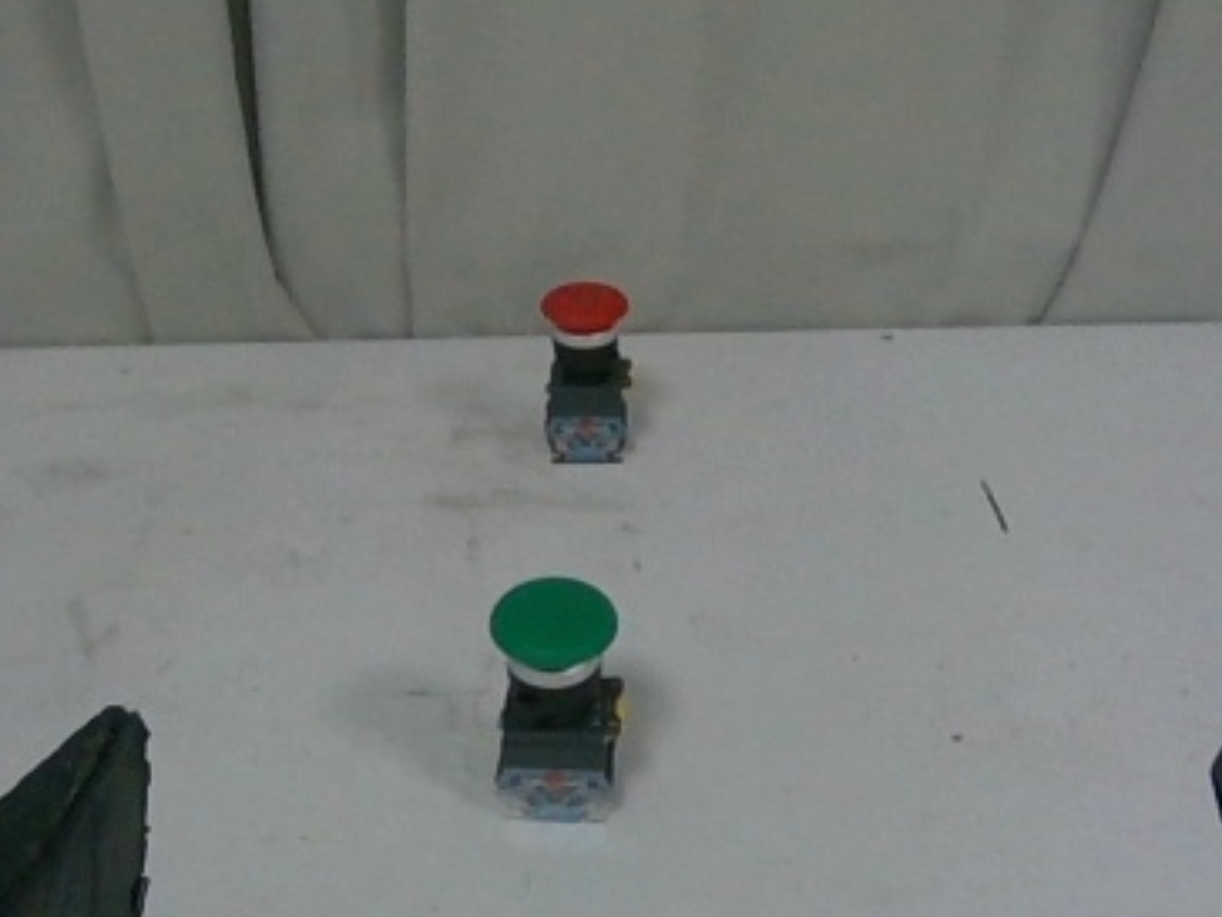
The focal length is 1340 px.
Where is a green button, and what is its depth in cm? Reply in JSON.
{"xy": [555, 623], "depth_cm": 39.6}
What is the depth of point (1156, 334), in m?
0.691
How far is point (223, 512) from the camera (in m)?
0.579
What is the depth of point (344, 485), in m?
0.594
